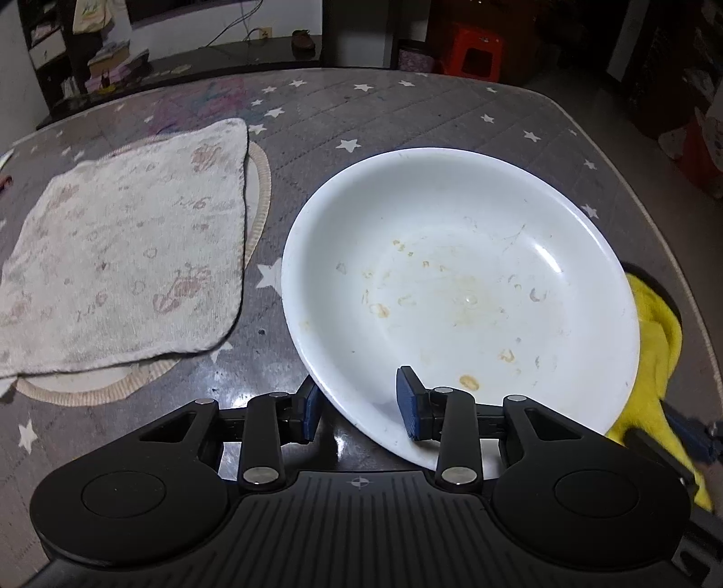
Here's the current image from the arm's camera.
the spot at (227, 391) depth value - 17.3 centimetres
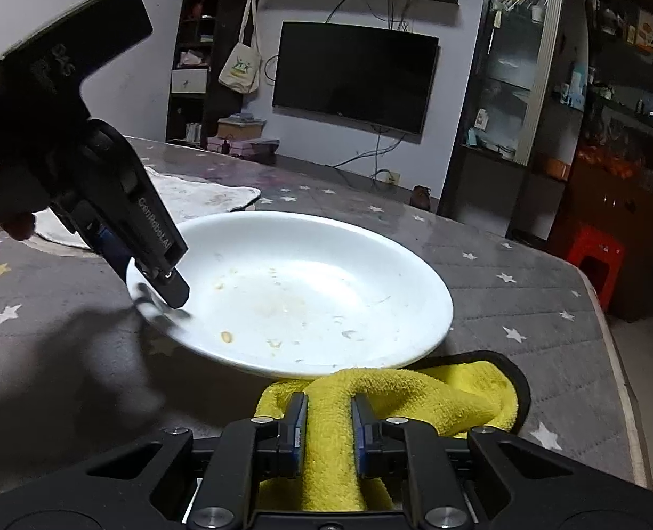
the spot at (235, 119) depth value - 254.6 centimetres
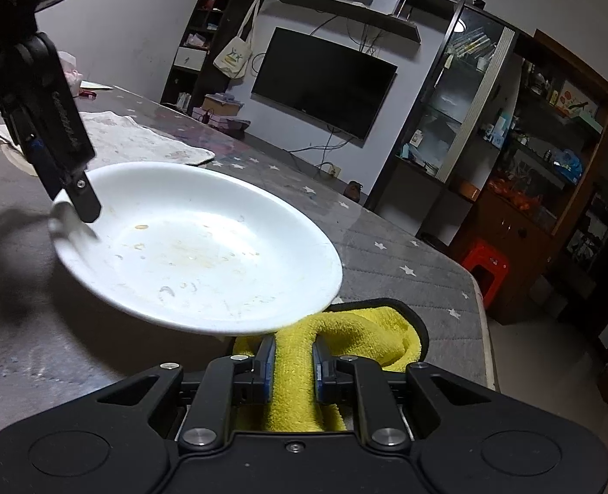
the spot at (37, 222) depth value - 20.0 centimetres
